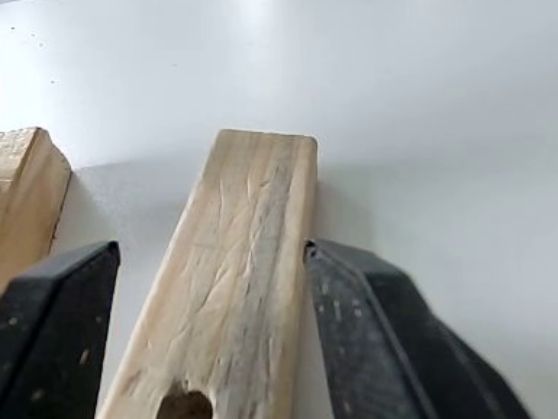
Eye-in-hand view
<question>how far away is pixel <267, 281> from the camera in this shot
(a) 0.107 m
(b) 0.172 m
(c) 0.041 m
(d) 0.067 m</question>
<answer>a</answer>
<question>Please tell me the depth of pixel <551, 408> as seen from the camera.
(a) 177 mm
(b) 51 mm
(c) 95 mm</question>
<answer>c</answer>
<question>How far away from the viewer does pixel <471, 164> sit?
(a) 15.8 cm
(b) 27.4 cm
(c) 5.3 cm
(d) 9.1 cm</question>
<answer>a</answer>
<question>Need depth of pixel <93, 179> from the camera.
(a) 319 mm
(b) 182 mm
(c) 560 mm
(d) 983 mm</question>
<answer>b</answer>
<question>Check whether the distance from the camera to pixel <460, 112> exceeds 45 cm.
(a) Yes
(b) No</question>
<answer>b</answer>
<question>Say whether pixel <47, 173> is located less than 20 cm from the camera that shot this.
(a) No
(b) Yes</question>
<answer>b</answer>
